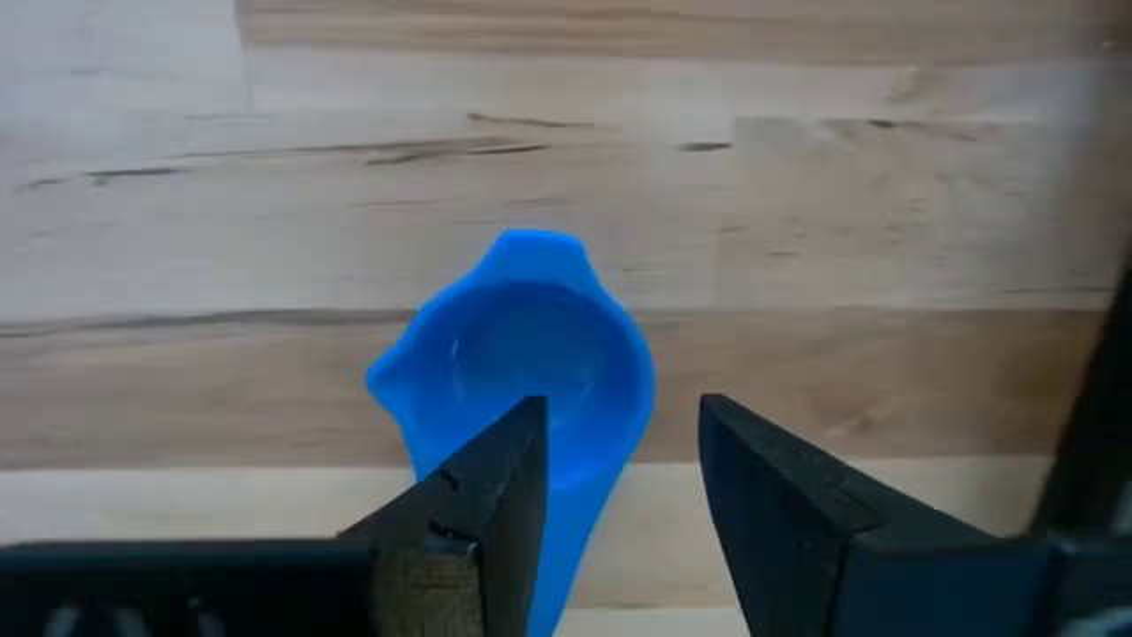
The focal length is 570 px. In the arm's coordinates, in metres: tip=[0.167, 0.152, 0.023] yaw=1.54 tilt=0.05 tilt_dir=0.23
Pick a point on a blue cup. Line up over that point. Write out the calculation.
Blue cup: at (515, 379)
Where the gripper would land: (624, 376)
Offset right in the image ≈ -0.024 m
Offset up in the image ≈ -0.006 m
Image right, in the arm's axes = (cos(yaw), sin(yaw)) = (cos(1.54), sin(1.54)) = (0.031, 1.000)
Image up, in the arm's axes = (-sin(yaw), cos(yaw)) = (-1.000, 0.031)
Move = offset right × image right + offset up × image up = -0.024 × (0.031, 1.000) + (-0.006) × (-1.000, 0.031) = (0.005, -0.024) m
Target = tip + move = (0.167, 0.152) + (0.005, -0.024) = (0.172, 0.128) m
Length of the move = √(0.005² + (-0.024)²) = 0.025 m
Lined up already (within 0.02 m)? 0.025 ≥ 0.02, so no
